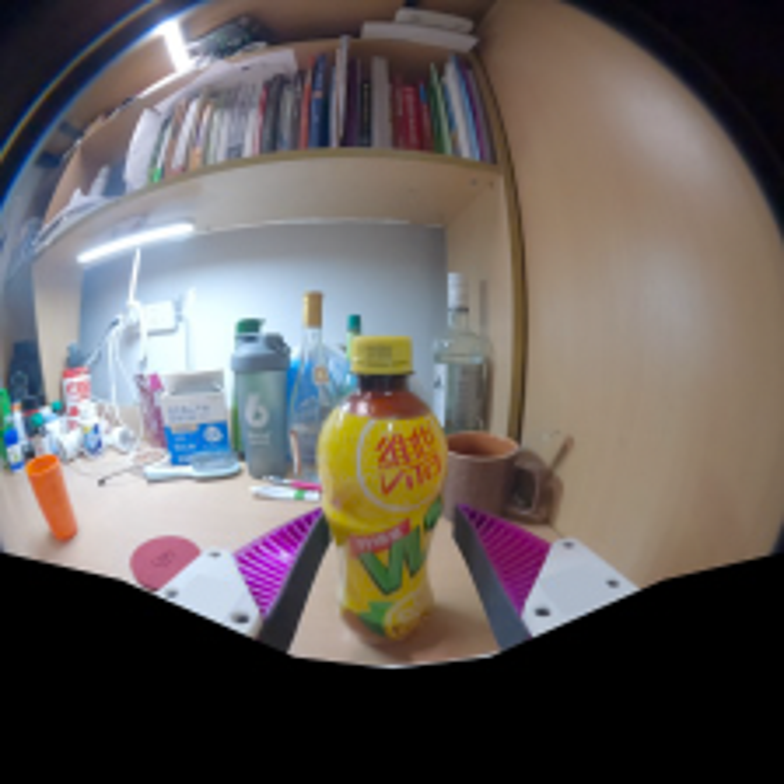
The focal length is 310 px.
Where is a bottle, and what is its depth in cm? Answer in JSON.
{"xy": [383, 519], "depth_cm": 12.9}
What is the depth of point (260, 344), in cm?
41.2
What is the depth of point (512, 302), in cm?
37.6
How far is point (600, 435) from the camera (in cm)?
25.4
